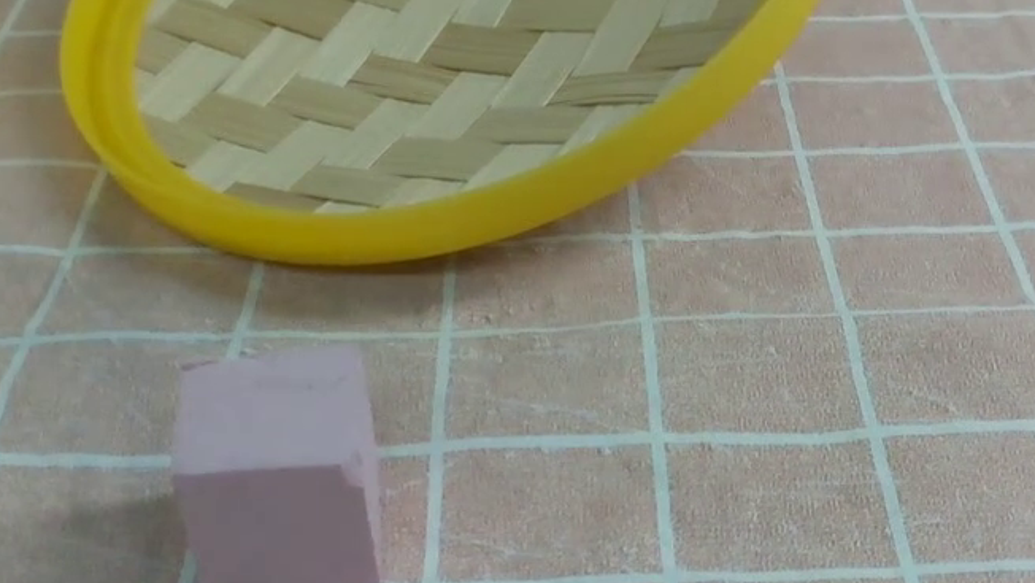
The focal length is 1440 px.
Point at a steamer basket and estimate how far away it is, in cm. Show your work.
Location: (415, 30)
Edges: (62, 51), (781, 51)
Apparent size = 781 - 62 = 719 px
Actual size: about 20.6 cm
Depth = focal length * actual size / apparent size = 1440 * 20.6 / 719 = 41.3 cm
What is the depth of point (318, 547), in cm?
27.9
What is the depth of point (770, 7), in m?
0.351
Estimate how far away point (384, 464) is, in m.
0.315
